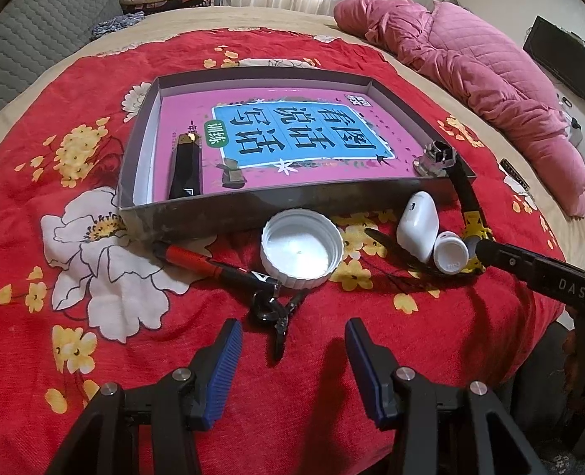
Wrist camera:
Check whether the camera can see a pink quilt. True or false?
true
Please determine how far apart point (x=300, y=350) and point (x=299, y=375) are. (in cm) Leave out the unit.
1.4
